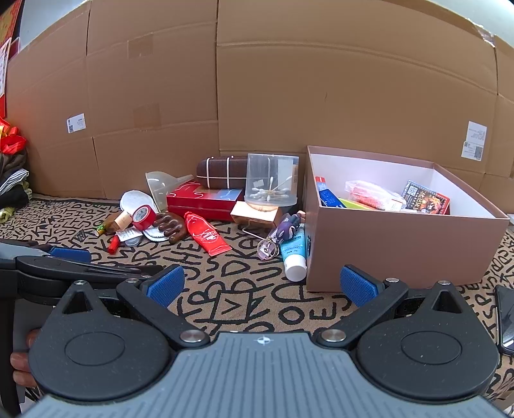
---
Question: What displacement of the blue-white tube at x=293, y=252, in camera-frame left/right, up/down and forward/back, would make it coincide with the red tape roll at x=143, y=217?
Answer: left: 10.2 inches, up: 1.7 inches, forward: 2.8 inches

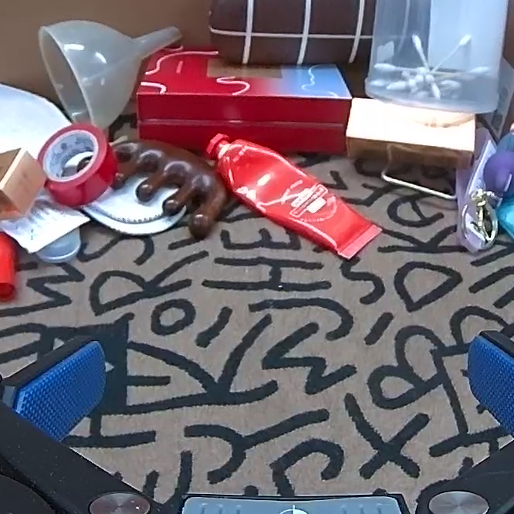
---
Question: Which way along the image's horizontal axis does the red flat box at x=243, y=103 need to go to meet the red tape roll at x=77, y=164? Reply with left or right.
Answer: left

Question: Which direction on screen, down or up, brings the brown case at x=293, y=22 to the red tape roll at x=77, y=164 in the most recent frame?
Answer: down

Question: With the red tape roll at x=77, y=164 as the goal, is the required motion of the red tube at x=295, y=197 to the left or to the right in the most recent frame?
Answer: left

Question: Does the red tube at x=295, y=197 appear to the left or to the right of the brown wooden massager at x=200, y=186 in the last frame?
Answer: right

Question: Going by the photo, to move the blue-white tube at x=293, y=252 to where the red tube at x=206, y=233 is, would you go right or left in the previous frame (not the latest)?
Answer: left

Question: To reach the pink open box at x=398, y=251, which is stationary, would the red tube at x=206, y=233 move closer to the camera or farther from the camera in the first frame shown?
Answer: closer

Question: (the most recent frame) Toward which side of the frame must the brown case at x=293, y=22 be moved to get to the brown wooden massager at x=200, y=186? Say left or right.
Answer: left

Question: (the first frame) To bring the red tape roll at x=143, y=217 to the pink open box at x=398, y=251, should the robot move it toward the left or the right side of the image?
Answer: right

